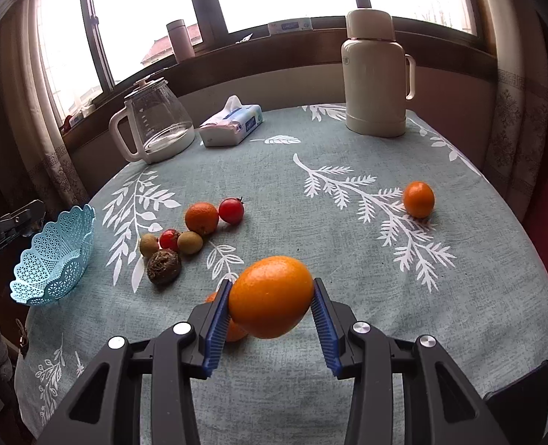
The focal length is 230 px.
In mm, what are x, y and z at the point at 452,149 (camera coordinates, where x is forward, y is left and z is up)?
(288, -308, 128)

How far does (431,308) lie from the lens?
14.3cm

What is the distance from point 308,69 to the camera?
0.56 m

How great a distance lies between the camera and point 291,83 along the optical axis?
0.59m

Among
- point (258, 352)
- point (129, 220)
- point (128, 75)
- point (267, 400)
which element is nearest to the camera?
point (267, 400)

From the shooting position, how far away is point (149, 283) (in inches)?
8.73

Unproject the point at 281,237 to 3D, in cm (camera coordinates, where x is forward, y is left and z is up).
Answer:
(23.5, -0.8, -1.5)

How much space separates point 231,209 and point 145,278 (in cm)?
13.1

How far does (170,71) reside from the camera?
57.3 centimetres

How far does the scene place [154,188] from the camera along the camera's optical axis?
1.231 feet

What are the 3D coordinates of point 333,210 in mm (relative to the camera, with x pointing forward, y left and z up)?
(247, -66, 14)

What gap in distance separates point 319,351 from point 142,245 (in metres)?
0.22

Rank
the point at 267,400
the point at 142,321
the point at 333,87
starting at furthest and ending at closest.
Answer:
the point at 333,87 > the point at 142,321 > the point at 267,400

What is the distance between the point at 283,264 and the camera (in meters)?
0.10

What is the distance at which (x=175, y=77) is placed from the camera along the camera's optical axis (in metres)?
0.59

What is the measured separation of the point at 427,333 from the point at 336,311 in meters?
0.11

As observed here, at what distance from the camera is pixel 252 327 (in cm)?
9.4

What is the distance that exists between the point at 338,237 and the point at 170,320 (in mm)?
178

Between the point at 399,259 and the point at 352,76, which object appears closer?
the point at 399,259

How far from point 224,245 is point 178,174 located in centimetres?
21.5

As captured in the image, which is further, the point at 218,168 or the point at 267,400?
the point at 218,168

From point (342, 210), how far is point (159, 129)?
0.47 metres
